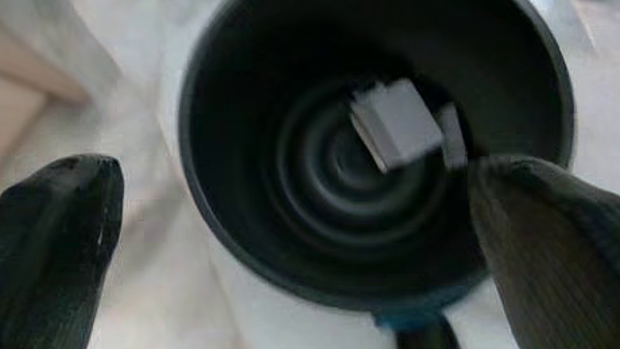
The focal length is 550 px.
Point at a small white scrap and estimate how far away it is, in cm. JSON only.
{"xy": [394, 121], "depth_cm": 66.5}
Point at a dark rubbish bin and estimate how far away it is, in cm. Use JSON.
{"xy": [313, 171], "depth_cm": 69.2}
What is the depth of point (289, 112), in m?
0.678
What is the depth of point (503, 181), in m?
0.087
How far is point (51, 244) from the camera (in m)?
0.068
